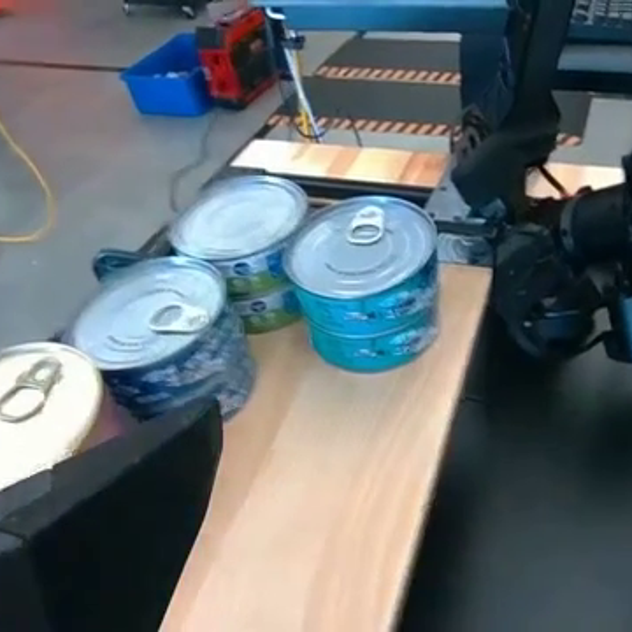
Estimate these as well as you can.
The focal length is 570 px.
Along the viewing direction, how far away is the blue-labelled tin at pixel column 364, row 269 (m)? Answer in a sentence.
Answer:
The estimated depth of the blue-labelled tin at pixel column 364, row 269 from the camera is 0.31 m.
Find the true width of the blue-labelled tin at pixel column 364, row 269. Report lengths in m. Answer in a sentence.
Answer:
The true width of the blue-labelled tin at pixel column 364, row 269 is 0.08 m.
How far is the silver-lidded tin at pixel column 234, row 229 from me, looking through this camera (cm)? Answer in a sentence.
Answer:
The silver-lidded tin at pixel column 234, row 229 has a depth from the camera of 35 cm.
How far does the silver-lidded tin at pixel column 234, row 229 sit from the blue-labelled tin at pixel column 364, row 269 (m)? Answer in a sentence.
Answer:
The real-world distance between the blue-labelled tin at pixel column 364, row 269 and the silver-lidded tin at pixel column 234, row 229 is approximately 0.09 m.
